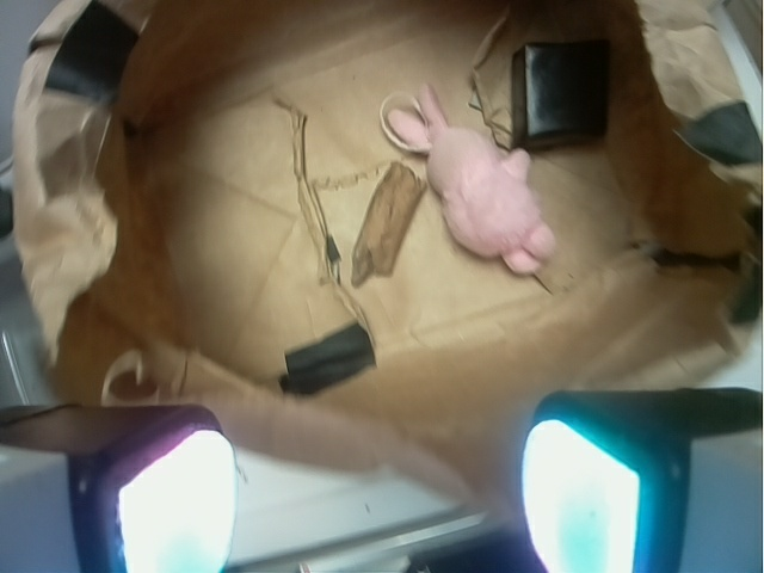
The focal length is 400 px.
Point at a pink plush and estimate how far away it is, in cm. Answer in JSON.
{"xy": [492, 211], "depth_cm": 18.4}
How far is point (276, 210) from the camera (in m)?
0.228
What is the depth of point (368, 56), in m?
0.223
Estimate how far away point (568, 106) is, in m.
0.186
